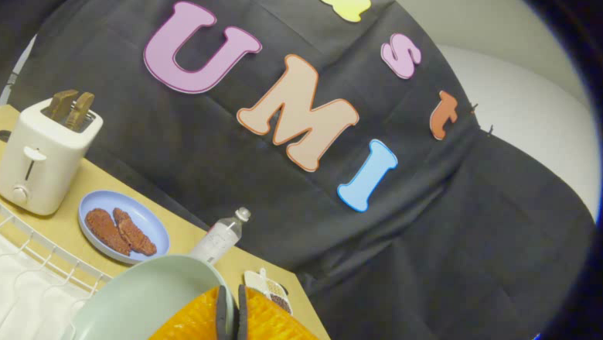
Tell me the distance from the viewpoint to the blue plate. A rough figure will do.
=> 49cm
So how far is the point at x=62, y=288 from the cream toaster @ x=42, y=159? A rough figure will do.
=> 22cm
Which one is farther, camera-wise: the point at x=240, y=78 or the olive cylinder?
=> This image doesn't seem to have an olive cylinder in it.
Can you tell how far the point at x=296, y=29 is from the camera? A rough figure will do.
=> 77cm
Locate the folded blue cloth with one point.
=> I can't spot any folded blue cloth.
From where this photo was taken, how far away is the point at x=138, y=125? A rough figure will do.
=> 66cm
